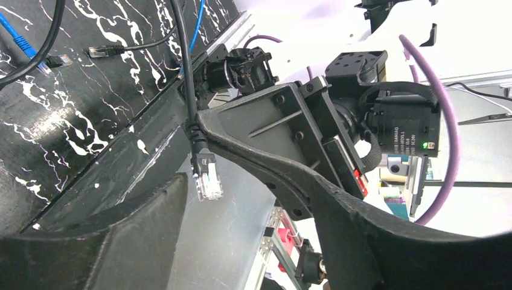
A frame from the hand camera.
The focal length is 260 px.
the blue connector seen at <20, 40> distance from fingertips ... 30.8 centimeters
